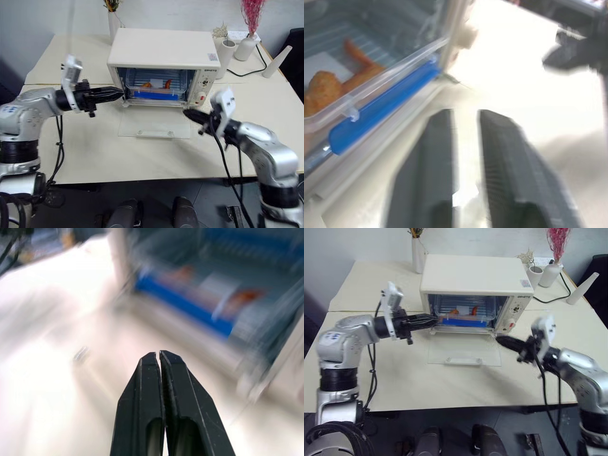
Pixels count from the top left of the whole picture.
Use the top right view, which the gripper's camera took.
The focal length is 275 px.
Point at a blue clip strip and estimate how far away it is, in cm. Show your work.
Location: (384, 104)
Endpoints: (376, 97), (389, 114)
Apparent span = √((389 - 376)² + (114 - 97)²) = 21 px
Actual span ≈ 2.0 cm
Depth = focal length × actual span / apparent span = 275 × 2.0 / 21 = 26.2 cm
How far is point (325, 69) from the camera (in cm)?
29.4
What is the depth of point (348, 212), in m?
0.216
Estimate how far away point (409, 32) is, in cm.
37.0
